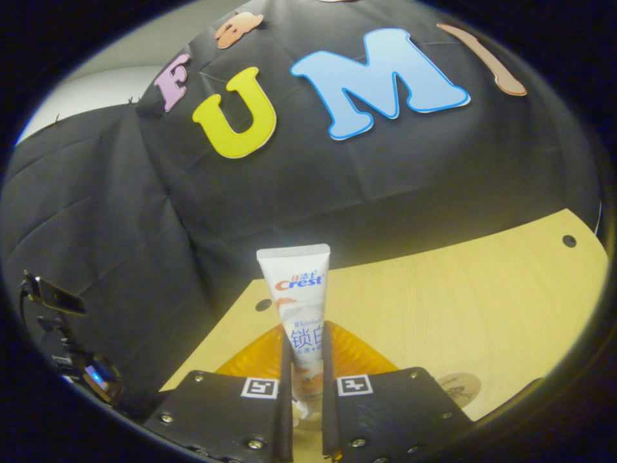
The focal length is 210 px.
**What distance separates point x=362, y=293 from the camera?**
Its depth is about 443 mm.

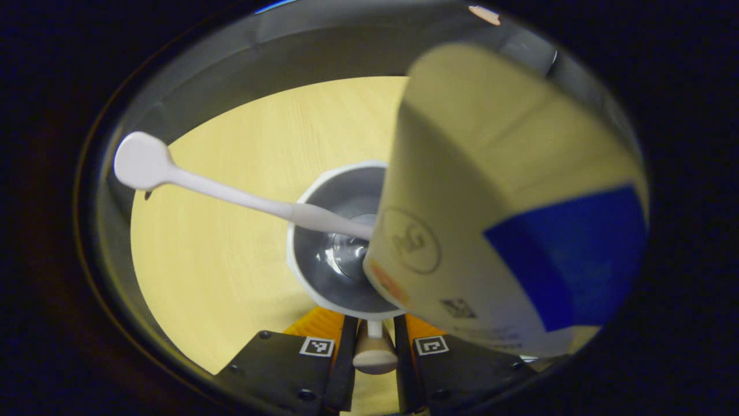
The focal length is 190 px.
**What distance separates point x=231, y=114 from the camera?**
Its depth is about 239 mm.

